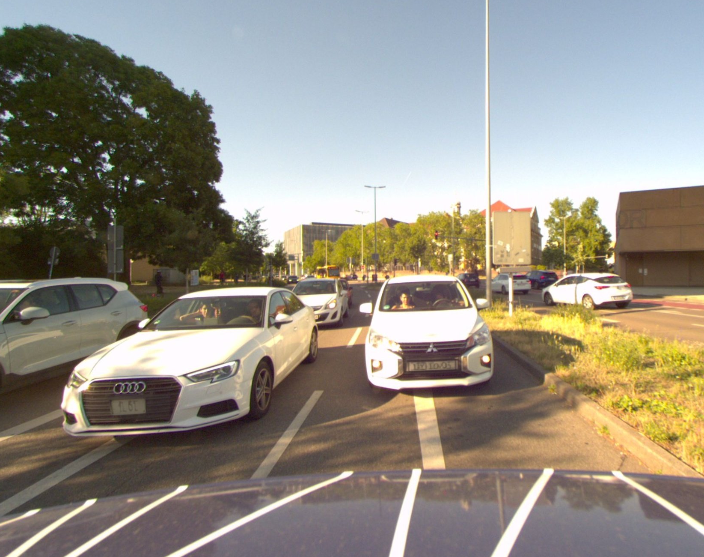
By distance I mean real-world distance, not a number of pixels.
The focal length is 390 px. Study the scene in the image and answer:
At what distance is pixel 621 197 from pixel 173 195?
33.9 m

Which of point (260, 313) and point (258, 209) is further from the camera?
point (258, 209)

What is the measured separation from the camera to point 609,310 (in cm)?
1414

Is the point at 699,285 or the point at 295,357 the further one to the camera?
the point at 699,285

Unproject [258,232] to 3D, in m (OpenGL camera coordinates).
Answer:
(-7.31, 3.88, -34.52)

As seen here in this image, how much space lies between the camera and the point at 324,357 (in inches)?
320

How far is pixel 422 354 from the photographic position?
4479 mm

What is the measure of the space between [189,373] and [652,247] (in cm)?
3306

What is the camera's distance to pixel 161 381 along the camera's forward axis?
391 cm

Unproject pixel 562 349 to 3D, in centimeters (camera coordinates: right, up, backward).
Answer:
(421, -142, -711)

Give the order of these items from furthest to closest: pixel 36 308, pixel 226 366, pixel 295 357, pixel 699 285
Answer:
1. pixel 699 285
2. pixel 36 308
3. pixel 295 357
4. pixel 226 366

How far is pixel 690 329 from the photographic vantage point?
916cm

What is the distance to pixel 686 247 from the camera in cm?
2483

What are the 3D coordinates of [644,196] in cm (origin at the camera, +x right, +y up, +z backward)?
(2248, 622, -2635)

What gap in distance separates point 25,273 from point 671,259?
176ft

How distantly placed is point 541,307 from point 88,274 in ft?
133

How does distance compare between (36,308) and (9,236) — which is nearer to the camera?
(36,308)

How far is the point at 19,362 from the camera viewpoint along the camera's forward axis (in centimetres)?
574

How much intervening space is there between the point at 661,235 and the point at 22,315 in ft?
112

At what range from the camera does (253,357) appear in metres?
4.58

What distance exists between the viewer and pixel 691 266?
90.3 feet

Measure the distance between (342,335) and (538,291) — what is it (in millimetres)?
21866

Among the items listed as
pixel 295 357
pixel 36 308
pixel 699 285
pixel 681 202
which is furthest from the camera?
pixel 699 285
